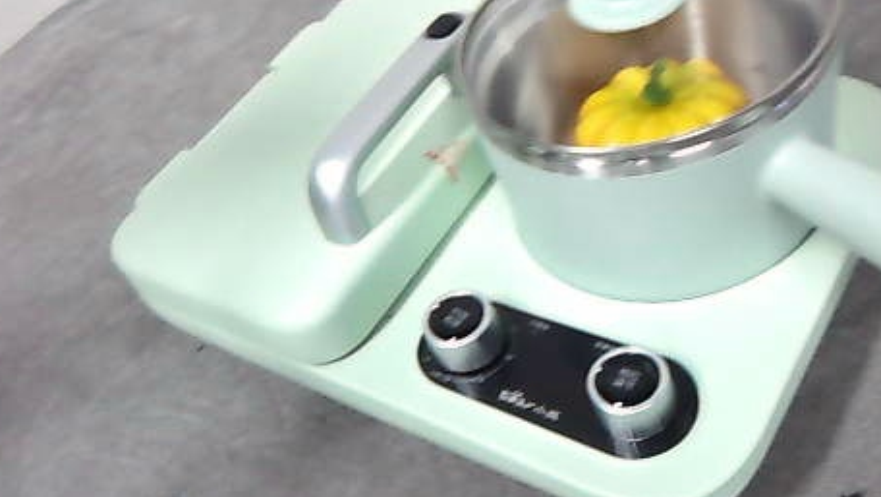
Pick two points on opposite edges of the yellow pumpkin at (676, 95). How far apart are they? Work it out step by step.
True size ≈ 7.1 cm
Edges: (579, 117), (736, 83)
Apparent size = √((736 - 579)² + (117 - 83)²) = 161 px
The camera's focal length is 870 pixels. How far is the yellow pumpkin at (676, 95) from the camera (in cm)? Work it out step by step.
Depth = focal length × true size / apparent size = 870 × 7.1 / 161 = 38.4 cm
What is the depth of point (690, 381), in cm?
35.3
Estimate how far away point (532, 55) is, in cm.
40.0
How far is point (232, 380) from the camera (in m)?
0.503
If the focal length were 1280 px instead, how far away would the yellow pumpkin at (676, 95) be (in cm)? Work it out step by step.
Depth = focal length × true size / apparent size = 1280 × 7.1 / 161 = 56.4 cm
